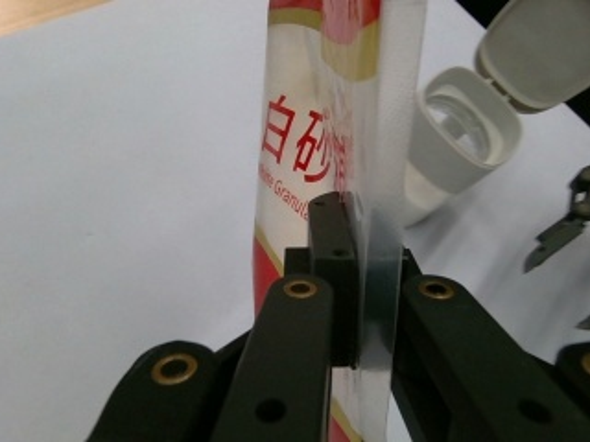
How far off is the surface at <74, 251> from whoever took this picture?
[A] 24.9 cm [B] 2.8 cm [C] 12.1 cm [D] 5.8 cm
A
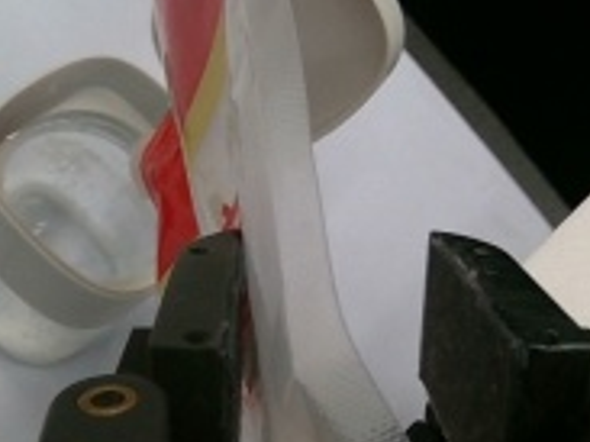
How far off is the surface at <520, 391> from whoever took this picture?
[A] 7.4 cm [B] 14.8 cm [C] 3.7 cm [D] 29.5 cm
A
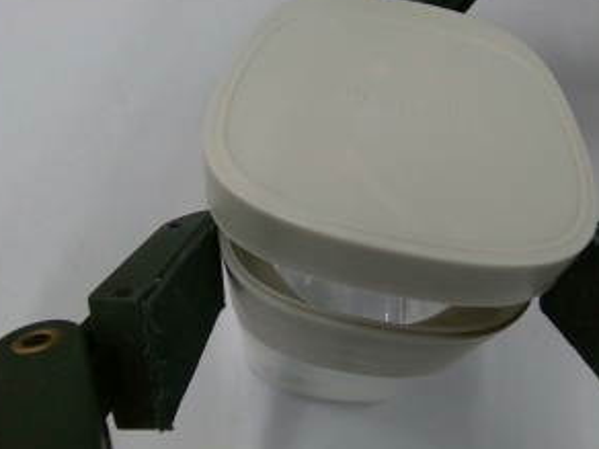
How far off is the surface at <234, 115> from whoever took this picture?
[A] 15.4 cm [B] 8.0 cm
B
